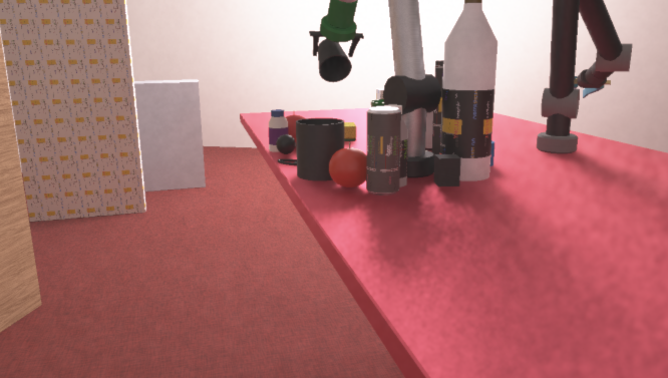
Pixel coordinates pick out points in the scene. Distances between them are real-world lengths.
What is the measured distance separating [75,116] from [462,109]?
230.7 cm

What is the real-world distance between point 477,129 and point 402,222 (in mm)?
273

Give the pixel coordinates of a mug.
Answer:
[318,146]

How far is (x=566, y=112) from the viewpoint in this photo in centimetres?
110.5

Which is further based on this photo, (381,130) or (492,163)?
(492,163)

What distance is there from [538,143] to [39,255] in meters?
2.09

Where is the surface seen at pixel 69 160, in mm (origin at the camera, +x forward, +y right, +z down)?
(2669, -1335, -143)

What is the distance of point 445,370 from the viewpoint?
15.64 inches

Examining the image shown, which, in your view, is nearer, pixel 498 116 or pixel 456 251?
pixel 456 251

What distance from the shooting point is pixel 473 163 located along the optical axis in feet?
2.98

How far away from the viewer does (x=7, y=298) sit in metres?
1.70

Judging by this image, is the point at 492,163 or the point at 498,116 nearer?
the point at 492,163

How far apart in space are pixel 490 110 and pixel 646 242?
1.118 ft

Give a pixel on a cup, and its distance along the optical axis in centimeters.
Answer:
[334,64], 118.8 centimeters

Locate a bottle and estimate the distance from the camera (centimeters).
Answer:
(469,90), 87.3 centimeters

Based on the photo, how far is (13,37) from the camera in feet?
8.08

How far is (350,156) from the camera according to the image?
0.85 metres

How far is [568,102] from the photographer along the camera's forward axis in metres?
1.09

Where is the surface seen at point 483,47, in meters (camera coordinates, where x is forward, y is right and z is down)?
(0.855, 0.244, -0.230)

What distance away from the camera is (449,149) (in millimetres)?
916
